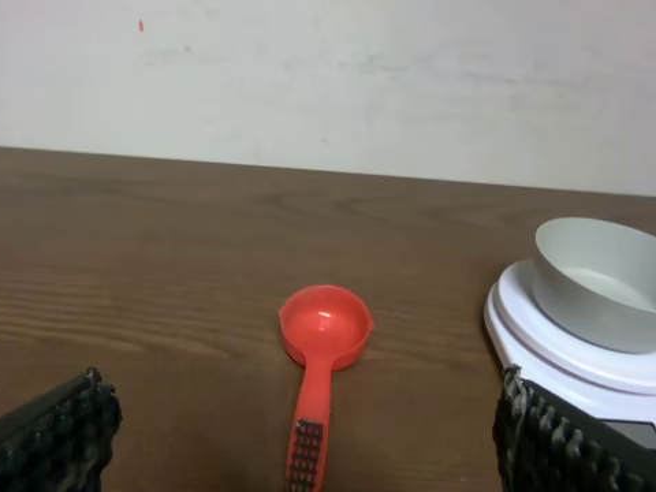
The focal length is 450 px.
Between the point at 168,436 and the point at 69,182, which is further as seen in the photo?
the point at 69,182

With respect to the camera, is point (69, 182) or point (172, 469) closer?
point (172, 469)

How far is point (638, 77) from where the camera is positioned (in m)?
0.564

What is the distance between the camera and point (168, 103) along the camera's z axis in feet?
1.826

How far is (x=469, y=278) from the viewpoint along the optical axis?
42.6cm

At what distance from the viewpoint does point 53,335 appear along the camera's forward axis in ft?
1.034

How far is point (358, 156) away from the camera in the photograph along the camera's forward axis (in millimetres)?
599

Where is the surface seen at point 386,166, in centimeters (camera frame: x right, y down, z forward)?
(7.8, -10.9, 60.8)

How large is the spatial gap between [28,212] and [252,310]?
0.945 feet

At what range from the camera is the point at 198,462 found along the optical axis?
246mm

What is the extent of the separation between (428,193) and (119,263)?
14.94 inches

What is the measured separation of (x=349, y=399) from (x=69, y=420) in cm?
23.1

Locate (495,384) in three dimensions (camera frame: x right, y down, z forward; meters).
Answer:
(0.118, 0.098, 0.318)

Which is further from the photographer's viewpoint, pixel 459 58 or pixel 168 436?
pixel 459 58

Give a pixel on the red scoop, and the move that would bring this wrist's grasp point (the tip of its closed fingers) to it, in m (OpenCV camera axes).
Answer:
[321, 340], offset (0.000, 0.036, 0.231)

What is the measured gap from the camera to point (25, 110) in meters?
0.559

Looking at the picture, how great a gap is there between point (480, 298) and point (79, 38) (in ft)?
1.751

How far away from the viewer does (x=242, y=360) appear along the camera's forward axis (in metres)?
0.314
